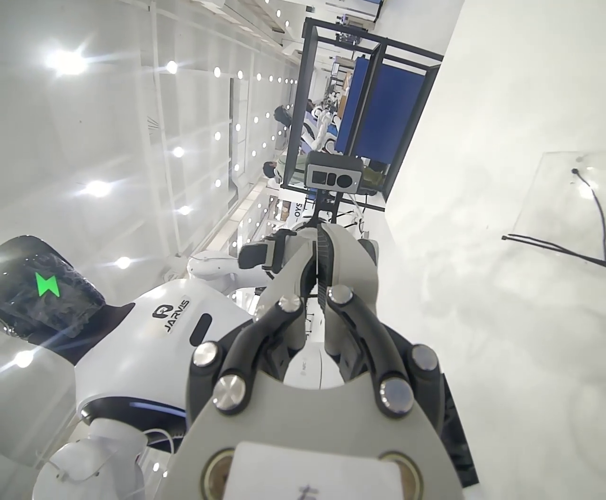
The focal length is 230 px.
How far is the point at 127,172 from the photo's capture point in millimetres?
3314

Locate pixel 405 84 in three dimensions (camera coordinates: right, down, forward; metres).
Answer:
(0.573, -0.970, 1.390)

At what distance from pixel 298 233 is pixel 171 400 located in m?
0.351

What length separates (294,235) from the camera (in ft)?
0.855

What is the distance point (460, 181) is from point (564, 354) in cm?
28.9

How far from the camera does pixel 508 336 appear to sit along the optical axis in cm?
24.0

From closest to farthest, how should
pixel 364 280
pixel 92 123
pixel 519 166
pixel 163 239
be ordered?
pixel 364 280 < pixel 519 166 < pixel 92 123 < pixel 163 239

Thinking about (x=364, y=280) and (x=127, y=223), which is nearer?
(x=364, y=280)

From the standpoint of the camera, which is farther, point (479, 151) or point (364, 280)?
point (479, 151)

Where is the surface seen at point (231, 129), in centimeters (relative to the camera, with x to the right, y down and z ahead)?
(-204.4, -278.6, 562.7)

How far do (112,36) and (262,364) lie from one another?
4440mm

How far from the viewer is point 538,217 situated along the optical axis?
0.782 feet

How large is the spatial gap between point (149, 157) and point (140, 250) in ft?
5.296

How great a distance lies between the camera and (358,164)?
251 millimetres

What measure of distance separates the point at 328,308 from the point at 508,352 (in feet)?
0.875

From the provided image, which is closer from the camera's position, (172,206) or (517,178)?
(517,178)

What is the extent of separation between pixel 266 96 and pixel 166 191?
3.746m

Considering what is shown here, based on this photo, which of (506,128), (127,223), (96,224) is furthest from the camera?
(127,223)

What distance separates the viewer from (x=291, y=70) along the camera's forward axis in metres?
6.274

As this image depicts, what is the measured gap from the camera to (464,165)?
1.275 ft

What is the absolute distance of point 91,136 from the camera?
2699 millimetres

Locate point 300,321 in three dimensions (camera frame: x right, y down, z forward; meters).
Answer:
(-0.004, 0.031, 0.085)

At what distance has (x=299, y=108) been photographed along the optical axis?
1217 mm
